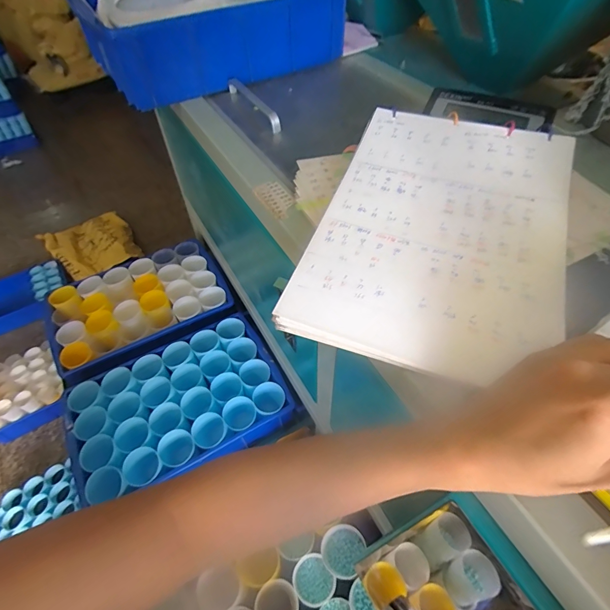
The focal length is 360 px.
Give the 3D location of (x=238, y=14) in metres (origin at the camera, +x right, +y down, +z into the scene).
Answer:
(-0.111, -0.482, 0.598)

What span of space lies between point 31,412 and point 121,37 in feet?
4.758

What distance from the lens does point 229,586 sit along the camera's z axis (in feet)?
1.750

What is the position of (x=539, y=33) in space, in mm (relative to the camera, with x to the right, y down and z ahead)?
(267, -309, 410)

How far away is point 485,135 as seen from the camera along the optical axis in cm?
38.9

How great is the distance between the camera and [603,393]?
17.3cm

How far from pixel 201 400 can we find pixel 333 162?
0.531 meters

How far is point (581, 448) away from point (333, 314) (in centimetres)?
16.8

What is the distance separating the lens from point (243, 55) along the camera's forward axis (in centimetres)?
63.4

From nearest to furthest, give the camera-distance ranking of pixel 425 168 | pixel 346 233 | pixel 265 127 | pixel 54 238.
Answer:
1. pixel 346 233
2. pixel 425 168
3. pixel 265 127
4. pixel 54 238

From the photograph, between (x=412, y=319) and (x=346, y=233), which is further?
(x=346, y=233)

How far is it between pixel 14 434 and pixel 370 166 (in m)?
1.762

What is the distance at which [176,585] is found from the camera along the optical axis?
244 millimetres

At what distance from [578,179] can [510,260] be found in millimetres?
183

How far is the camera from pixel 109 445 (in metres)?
0.687

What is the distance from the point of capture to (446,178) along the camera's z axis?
366 millimetres

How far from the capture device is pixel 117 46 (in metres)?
0.509

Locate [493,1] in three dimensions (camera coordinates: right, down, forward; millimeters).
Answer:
(225, -362, 430)

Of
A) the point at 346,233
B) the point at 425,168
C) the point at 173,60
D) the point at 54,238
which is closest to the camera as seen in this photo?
the point at 346,233

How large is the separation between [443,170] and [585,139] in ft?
0.871

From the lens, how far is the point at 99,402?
73.1 centimetres

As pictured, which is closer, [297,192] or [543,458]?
[543,458]

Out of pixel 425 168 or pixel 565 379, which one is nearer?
pixel 565 379
